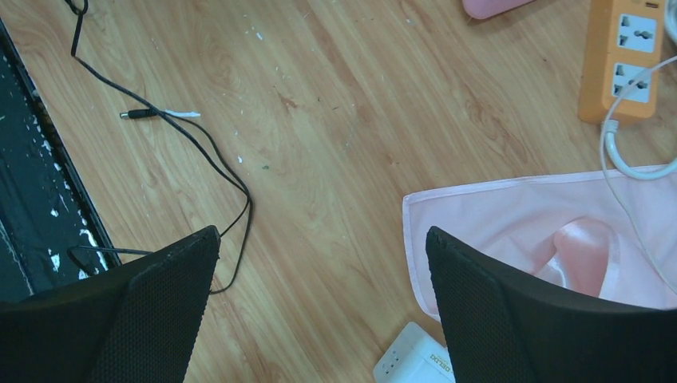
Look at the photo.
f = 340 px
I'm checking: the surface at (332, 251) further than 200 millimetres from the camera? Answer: Yep
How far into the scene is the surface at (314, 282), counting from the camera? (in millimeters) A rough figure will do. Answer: 310 millimetres
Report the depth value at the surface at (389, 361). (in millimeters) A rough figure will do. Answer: 280 millimetres
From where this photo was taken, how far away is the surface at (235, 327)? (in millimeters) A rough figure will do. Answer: 303 millimetres
